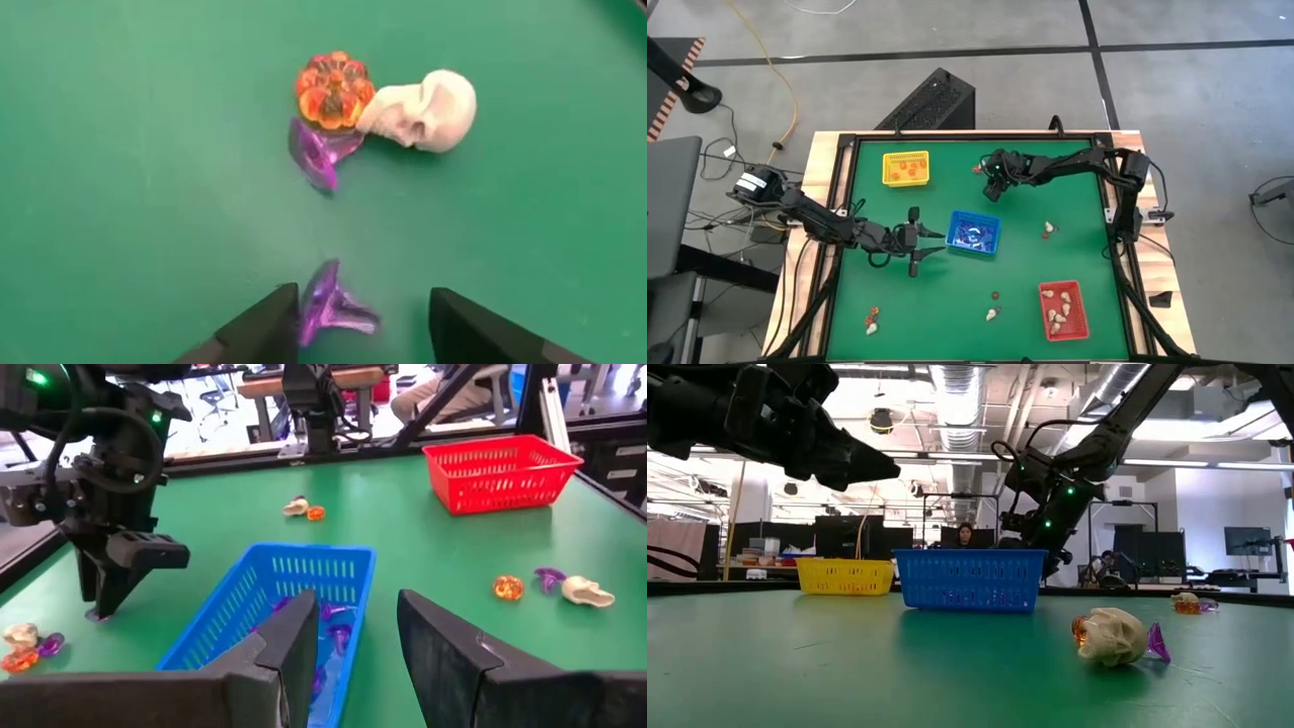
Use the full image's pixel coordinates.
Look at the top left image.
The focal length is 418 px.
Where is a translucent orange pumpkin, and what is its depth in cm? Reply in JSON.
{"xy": [334, 86], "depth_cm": 12.6}
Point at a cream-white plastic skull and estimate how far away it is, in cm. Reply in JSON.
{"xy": [428, 110], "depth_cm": 11.6}
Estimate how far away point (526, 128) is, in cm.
13.3
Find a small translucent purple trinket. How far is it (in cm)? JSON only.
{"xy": [332, 307], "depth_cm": 11.4}
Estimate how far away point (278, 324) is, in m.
0.082
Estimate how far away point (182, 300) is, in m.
0.114
